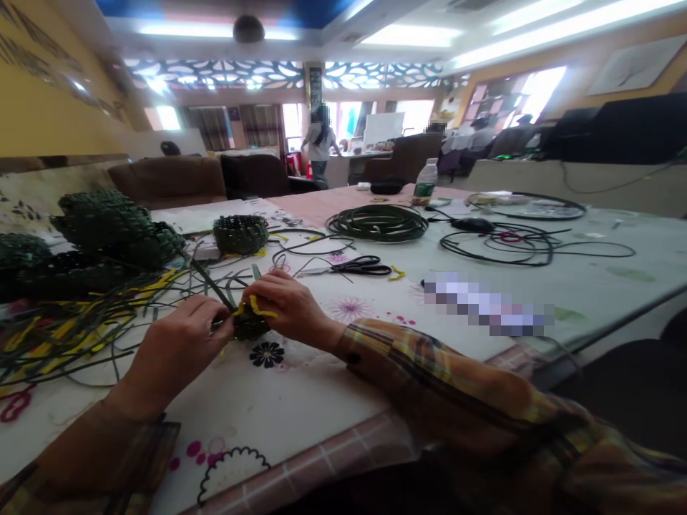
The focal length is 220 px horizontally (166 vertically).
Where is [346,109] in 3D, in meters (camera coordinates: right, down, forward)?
(0.018, -4.923, 5.927)

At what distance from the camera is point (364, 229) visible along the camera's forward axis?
693mm

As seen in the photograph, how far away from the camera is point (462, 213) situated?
936 millimetres

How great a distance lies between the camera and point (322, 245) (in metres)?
0.630

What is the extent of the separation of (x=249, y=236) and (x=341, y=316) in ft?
1.104

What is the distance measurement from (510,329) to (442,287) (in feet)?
0.388

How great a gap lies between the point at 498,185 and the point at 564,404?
2442 mm

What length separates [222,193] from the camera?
5.015 feet

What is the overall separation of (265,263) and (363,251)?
26.4cm

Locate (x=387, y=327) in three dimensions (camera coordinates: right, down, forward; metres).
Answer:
(0.051, 0.119, 0.303)

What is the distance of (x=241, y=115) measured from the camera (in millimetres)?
4217

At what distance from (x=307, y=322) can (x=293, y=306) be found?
2.8 cm

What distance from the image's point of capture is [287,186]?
5.976 ft

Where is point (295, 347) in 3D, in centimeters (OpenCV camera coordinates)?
(-7.1, 17.9, 32.1)

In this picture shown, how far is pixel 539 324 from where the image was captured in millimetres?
422

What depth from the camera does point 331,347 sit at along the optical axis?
0.248 metres

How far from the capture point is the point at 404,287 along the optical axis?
48.1 cm
